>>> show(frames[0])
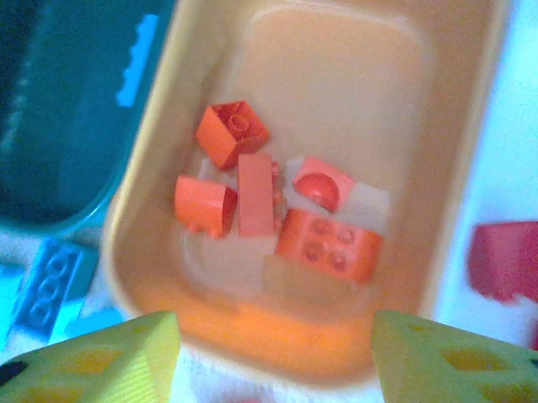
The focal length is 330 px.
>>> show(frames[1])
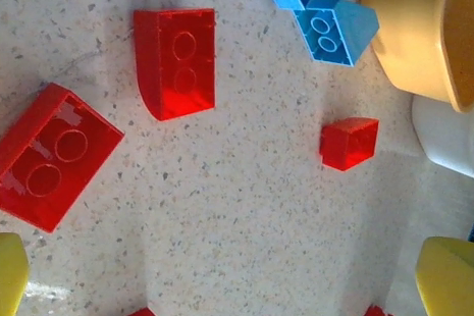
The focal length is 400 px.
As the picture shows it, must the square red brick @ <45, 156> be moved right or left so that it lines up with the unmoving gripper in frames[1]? Right
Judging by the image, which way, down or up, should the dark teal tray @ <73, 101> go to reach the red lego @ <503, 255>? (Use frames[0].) Down
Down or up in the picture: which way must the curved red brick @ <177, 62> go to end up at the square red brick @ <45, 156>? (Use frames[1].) Down
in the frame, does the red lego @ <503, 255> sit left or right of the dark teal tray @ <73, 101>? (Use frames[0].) Right
